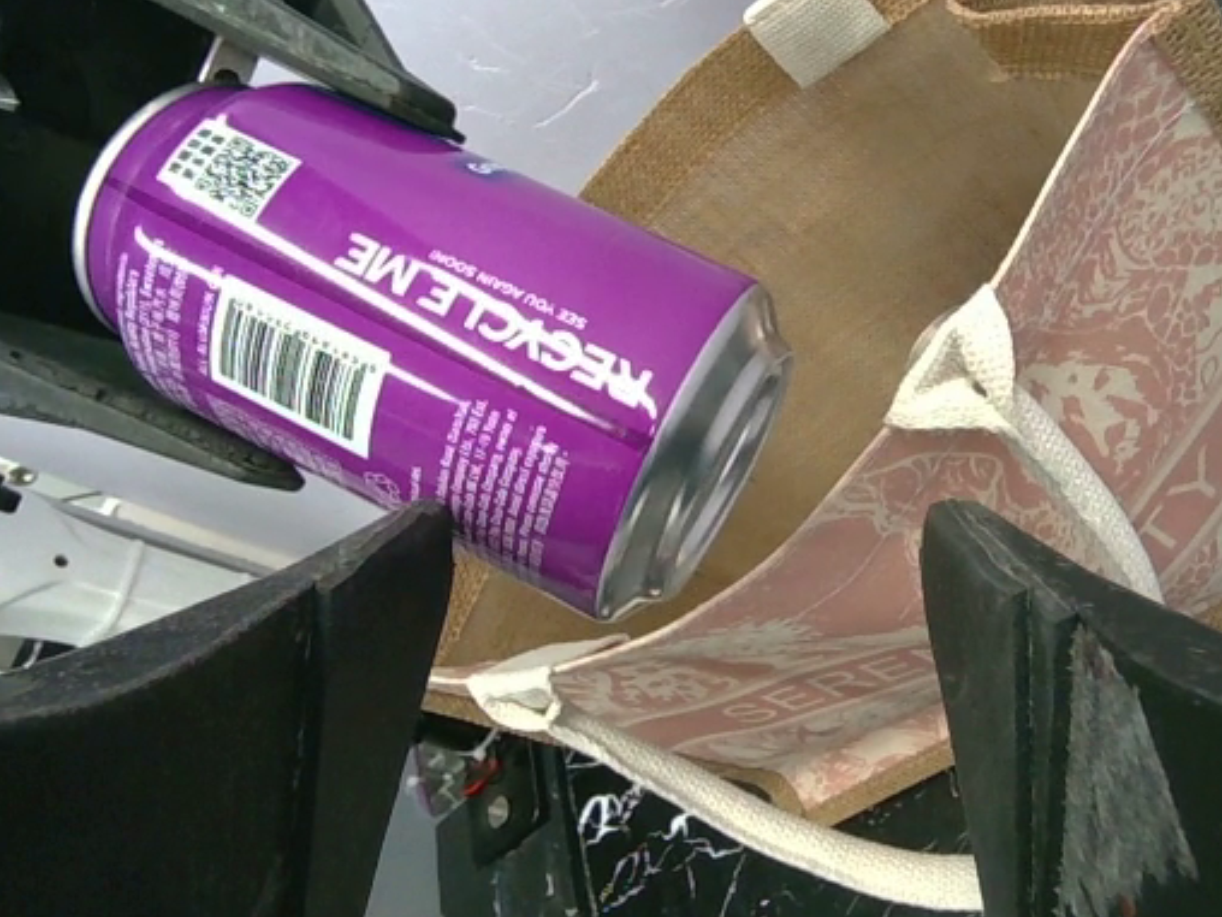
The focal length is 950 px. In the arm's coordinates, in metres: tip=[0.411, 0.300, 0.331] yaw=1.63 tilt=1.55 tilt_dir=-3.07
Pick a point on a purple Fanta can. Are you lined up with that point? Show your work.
Purple Fanta can: at (414, 321)
Spot straight below the gripper: (688, 514)
Error right in the picture: about -0.016 m
Error up in the picture: about 0.021 m
Picture right, in the arm's axes = (cos(yaw), sin(yaw)) = (cos(1.63), sin(1.63)) = (-0.059, 0.998)
Picture up, in the arm's axes = (-sin(yaw), cos(yaw)) = (-0.998, -0.059)
Move = error right * picture right + error up * picture up = -0.016 * (-0.059, 0.998) + 0.021 * (-0.998, -0.059) = (-0.020, -0.017) m
Target = tip + move = (0.411, 0.300) + (-0.020, -0.017) = (0.391, 0.283) m
Distance to move = sqrt((-0.020)^2 + (-0.017)^2) = 0.026 m
Lined up (within 0.02 m)? 0.026 >= 0.02, so no
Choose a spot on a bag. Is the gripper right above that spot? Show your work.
Bag: at (1078, 302)
Spot straight below the gripper: (688, 514)
Error right in the picture: about 0.048 m
Error up in the picture: about 0.081 m
Picture right, in the arm's axes = (cos(yaw), sin(yaw)) = (cos(1.63), sin(1.63)) = (-0.059, 0.998)
Picture up, in the arm's axes = (-sin(yaw), cos(yaw)) = (-0.998, -0.059)
Move = error right * picture right + error up * picture up = 0.048 * (-0.059, 0.998) + 0.081 * (-0.998, -0.059) = (-0.084, 0.043) m
Target = tip + move = (0.411, 0.300) + (-0.084, 0.043) = (0.327, 0.343) m
Distance to move = sqrt((-0.084)^2 + 0.043^2) = 0.094 m
Lined up (within 0.02 m)? 0.094 >= 0.02, so no
